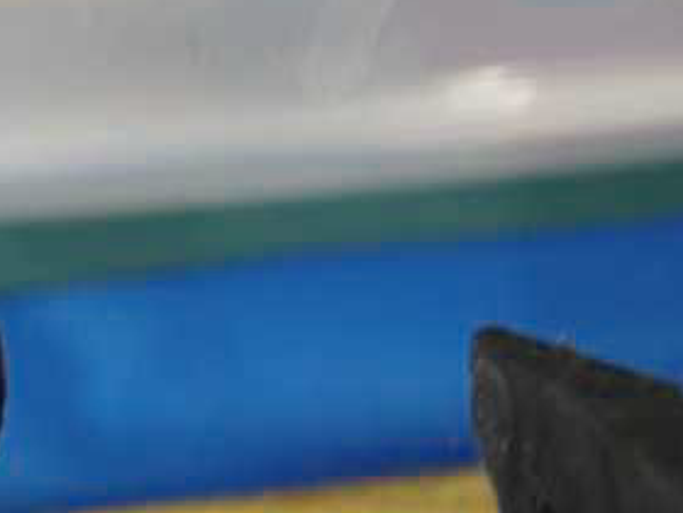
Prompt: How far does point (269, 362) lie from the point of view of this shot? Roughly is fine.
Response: 29 cm

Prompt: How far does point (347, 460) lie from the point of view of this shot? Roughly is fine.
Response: 28 cm

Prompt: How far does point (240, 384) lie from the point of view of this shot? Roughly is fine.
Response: 28 cm

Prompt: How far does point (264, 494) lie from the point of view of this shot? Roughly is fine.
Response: 28 cm

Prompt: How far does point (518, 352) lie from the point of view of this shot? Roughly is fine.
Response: 15 cm

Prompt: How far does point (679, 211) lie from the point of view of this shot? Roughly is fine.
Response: 30 cm

